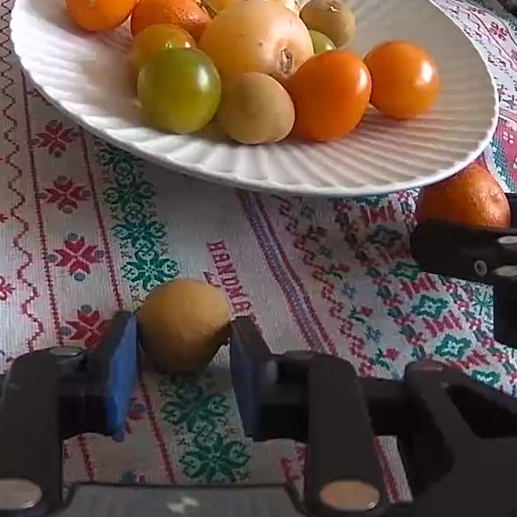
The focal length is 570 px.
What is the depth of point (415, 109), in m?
0.217
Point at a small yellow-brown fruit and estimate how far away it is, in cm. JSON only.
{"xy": [185, 325], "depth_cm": 15.1}
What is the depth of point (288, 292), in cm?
19.1
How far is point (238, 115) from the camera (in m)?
0.199
